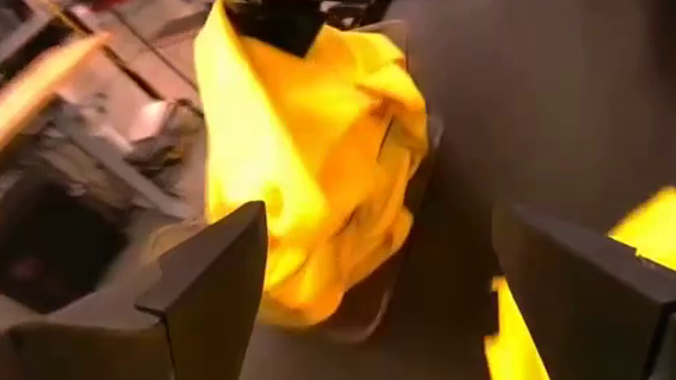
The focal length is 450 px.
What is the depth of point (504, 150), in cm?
37.5
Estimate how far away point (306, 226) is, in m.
0.235
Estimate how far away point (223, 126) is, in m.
0.259
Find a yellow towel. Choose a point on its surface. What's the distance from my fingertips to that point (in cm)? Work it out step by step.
Where the fingertips would meet: at (382, 224), depth ~ 11.0 cm
Yellow towel: at (316, 115), depth ~ 27.8 cm
Forward = object depth - fingertip depth = 27.8 - 11.0 = 16.8 cm
Right of the fingertips ~ -2.5 cm
Down from the fingertips ~ -3.8 cm
Straight-line distance = sqrt(forward**2 + right**2 + down**2) = sqrt(16.8**2 + (-2.5)**2 + (-3.8)**2) = 17.4 cm
